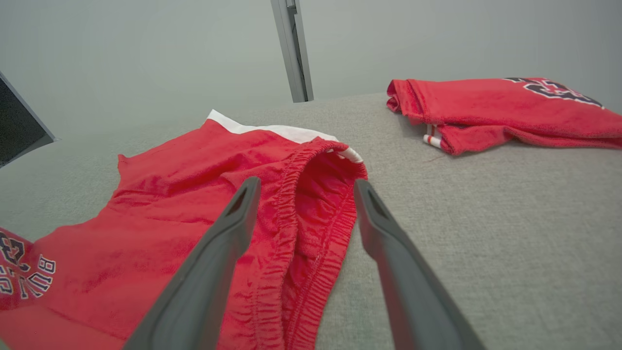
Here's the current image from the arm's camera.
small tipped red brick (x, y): Not found
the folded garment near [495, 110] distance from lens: 23.3 centimeters
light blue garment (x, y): Light blue garment not visible
